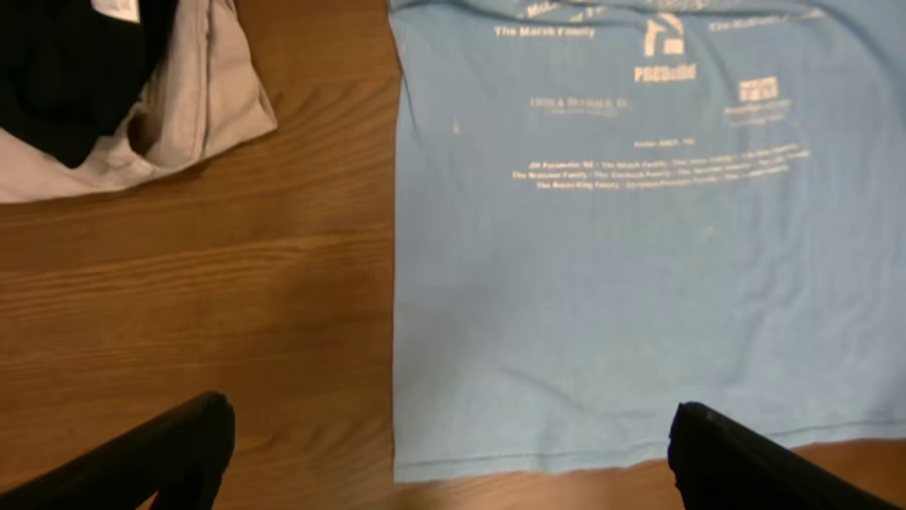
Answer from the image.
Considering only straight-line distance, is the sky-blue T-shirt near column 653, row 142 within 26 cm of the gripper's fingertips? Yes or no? No.
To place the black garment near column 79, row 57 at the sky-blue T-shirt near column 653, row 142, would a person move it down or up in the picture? Down.
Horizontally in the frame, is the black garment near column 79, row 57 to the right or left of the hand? Left.
